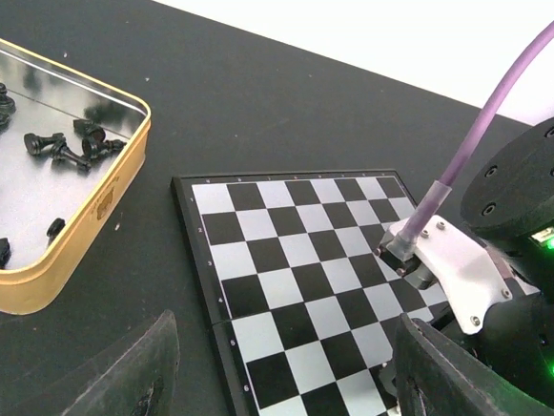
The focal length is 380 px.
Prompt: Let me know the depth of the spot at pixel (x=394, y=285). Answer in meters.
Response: About 0.352 m.

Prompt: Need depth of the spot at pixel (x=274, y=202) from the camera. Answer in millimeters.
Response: About 361 mm.

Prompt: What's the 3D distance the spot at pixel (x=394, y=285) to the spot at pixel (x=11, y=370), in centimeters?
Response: About 30.0 cm.

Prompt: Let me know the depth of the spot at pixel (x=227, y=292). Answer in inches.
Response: About 11.4 in.

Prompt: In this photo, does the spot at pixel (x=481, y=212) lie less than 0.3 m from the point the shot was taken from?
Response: Yep.

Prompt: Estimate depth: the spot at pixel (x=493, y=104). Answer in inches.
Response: About 7.3 in.

